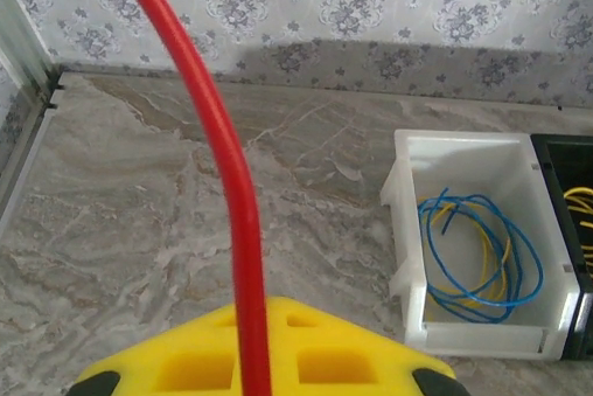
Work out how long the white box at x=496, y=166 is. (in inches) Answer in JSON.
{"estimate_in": 7.3}
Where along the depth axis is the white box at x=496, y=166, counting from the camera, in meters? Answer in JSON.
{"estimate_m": 0.428}
